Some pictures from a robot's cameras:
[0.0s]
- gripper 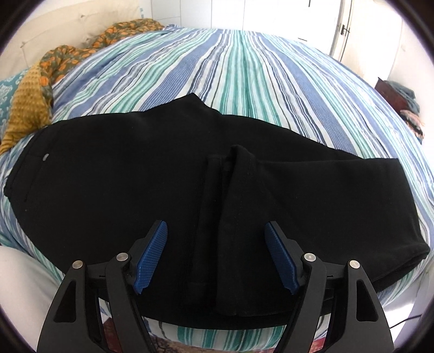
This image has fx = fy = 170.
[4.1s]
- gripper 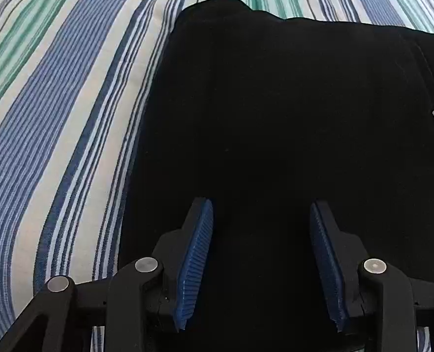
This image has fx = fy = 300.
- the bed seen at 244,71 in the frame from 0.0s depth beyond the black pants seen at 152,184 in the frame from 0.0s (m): 0.203
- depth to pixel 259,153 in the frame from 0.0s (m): 0.167
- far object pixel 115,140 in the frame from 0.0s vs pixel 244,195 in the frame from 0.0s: pixel 115,140 in the frame from 0.0s
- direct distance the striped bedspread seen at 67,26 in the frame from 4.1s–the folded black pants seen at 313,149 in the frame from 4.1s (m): 0.229
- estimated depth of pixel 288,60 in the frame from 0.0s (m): 0.441
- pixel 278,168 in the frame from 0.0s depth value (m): 0.148
